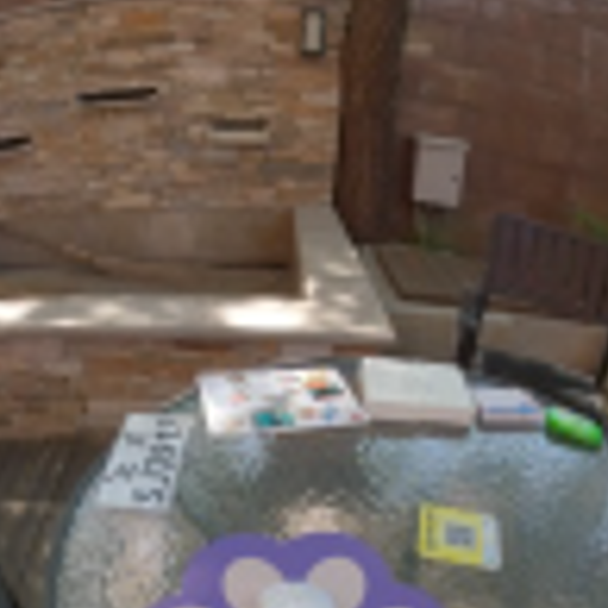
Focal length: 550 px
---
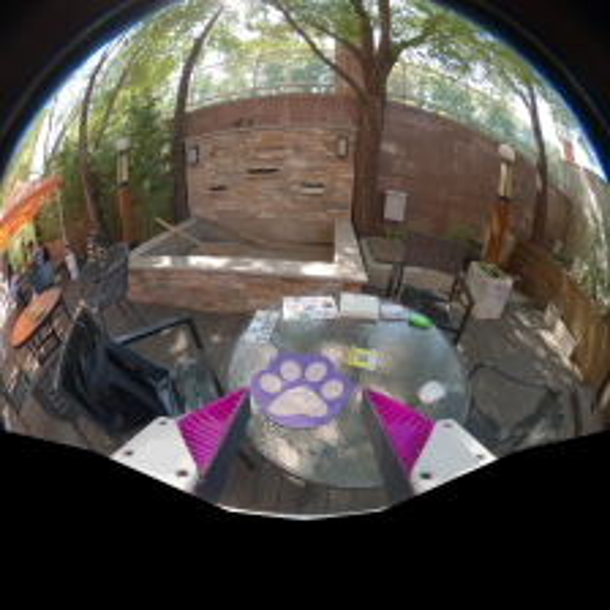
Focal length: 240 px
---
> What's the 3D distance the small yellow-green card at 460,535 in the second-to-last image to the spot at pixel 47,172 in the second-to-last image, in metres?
3.37 m
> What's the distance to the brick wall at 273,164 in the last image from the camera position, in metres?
2.95 m
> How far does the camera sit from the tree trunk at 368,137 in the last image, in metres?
2.45 m
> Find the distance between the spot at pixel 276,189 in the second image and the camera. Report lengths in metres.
3.16 m
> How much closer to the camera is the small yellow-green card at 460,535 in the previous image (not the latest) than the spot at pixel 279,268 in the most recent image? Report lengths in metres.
1.32 m
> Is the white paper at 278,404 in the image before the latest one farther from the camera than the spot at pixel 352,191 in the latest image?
no
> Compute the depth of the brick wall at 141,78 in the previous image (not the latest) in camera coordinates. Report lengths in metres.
2.99 m
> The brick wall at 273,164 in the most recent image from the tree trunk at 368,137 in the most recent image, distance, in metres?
1.38 m
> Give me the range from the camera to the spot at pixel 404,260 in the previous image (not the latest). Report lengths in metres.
3.06 m
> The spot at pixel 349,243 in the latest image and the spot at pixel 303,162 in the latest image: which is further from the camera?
the spot at pixel 303,162 in the latest image
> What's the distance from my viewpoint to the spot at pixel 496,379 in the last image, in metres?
1.42 m
